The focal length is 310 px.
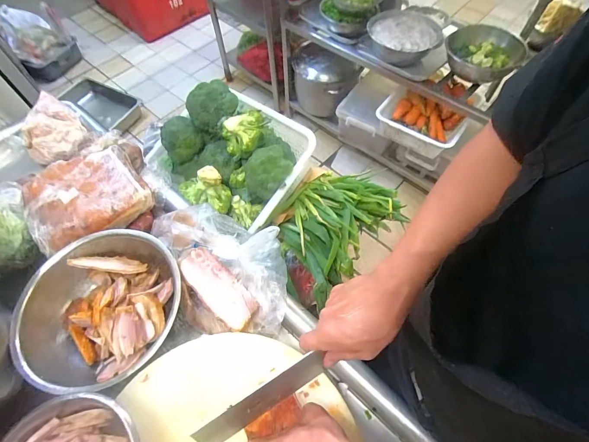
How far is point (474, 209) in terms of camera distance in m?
0.329

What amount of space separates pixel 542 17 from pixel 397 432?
169.5cm

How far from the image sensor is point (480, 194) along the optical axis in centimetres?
32.9

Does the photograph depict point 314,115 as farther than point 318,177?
Yes

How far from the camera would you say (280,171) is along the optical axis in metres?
0.736

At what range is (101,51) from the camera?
2.168 metres

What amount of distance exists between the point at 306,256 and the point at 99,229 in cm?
38.5

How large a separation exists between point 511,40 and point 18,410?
167.6cm

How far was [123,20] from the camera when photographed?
7.241ft

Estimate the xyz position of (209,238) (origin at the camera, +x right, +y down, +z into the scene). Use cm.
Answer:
(-15.4, 3.1, 56.5)

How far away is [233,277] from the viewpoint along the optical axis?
1.720 feet

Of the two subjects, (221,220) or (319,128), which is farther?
(319,128)

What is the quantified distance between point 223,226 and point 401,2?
1.387 meters

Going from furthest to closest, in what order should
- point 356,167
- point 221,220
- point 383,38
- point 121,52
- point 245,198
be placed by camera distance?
point 121,52, point 356,167, point 383,38, point 245,198, point 221,220

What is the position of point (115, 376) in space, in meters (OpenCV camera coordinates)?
(-0.259, 0.225, 0.453)

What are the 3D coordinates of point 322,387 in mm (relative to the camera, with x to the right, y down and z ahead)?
(39, 231, 436)

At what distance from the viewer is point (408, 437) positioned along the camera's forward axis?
0.460 meters

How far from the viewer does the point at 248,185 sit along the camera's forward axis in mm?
753

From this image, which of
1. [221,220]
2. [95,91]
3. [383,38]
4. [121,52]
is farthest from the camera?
[121,52]

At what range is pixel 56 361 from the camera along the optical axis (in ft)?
1.607

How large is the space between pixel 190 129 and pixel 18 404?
65.3 cm

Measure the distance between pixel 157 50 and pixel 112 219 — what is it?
2.117 m

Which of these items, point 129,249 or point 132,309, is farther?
point 129,249
